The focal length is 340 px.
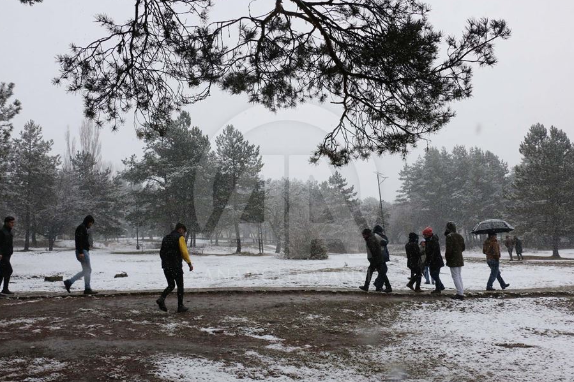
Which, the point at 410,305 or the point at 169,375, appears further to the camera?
the point at 410,305

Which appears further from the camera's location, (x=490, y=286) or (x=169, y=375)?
(x=490, y=286)

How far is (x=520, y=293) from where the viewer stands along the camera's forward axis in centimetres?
871

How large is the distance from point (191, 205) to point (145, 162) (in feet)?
20.1

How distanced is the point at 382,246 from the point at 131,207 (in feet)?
107

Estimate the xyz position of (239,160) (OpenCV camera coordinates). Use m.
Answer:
(-5.00, -3.24, 36.00)

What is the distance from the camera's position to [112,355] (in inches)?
172

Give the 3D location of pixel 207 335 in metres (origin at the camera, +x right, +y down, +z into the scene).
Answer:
(-1.26, 2.29, 5.36)

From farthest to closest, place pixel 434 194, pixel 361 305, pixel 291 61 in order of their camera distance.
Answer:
pixel 434 194
pixel 361 305
pixel 291 61

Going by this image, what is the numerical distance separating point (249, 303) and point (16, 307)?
5003 millimetres

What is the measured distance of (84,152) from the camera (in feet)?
153

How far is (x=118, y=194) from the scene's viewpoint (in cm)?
3999

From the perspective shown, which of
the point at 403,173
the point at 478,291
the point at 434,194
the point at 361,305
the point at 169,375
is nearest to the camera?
the point at 169,375

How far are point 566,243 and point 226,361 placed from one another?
52.4m

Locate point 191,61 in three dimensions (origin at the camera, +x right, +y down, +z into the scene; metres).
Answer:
(-1.75, -2.39, 6.29)

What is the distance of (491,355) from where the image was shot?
4.55 metres

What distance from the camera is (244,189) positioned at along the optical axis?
36.5 m

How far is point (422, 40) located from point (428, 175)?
57261mm

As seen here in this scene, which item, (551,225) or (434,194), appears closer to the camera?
(551,225)

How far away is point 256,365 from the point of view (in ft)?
13.6

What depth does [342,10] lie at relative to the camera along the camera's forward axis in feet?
18.0

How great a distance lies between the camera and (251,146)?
3723cm

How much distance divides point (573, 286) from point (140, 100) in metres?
12.7
